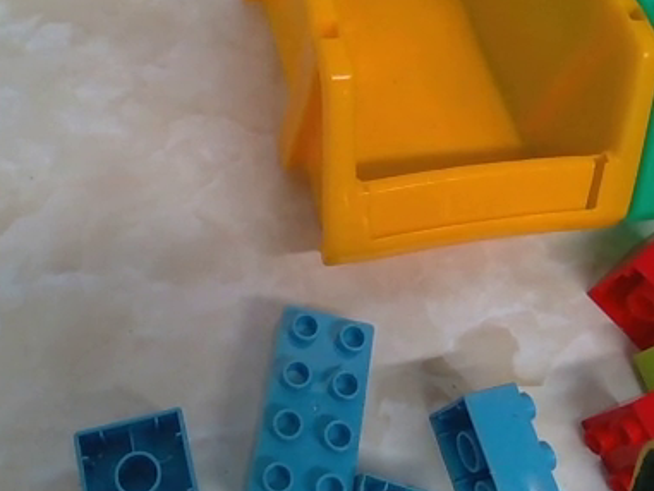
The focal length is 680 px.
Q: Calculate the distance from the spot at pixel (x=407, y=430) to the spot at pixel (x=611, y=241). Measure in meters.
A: About 0.126 meters.
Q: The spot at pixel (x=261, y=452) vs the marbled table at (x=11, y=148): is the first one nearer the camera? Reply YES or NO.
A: YES.
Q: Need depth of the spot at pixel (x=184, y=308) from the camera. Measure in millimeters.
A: About 240 millimeters.
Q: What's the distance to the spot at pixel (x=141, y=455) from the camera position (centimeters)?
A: About 19.6 centimeters.
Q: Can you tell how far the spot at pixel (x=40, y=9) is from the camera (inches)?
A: About 11.1 inches.
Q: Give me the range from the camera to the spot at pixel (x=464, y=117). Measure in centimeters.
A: About 30.2 centimeters.
